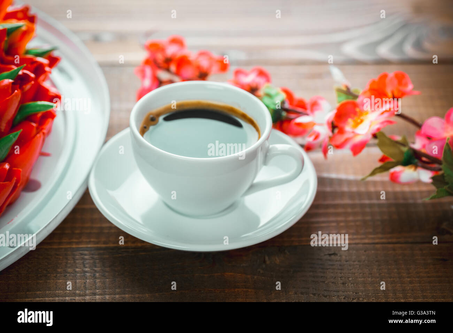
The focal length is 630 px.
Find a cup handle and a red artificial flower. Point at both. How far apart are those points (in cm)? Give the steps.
Cup handle: pixel (284, 177), depth ≈ 39.6 cm
Red artificial flower: pixel (357, 125), depth ≈ 41.0 cm
Offset in the image plane ≈ 5.9 cm
Depth offset = 41.0 - 39.6 = 1.4 cm
Distance = √(offset in the image plane² + depth offset²) = √(5.9² + 1.4²) = 6.1 cm
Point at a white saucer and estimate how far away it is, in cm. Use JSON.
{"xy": [191, 231], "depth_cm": 38.2}
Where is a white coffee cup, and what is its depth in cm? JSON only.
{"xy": [207, 172], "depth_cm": 36.3}
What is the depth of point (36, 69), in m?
0.393
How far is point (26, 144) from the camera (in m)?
0.373
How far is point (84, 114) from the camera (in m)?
0.451
